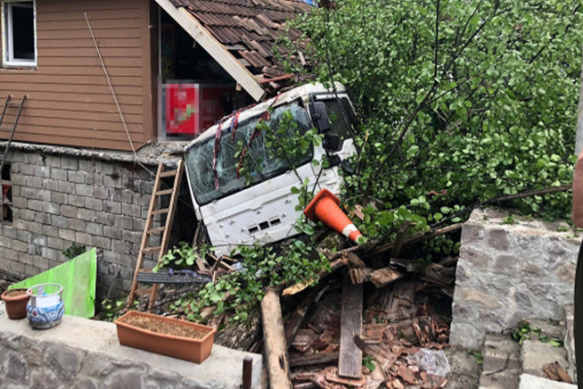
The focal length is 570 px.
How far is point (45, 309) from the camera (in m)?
3.807
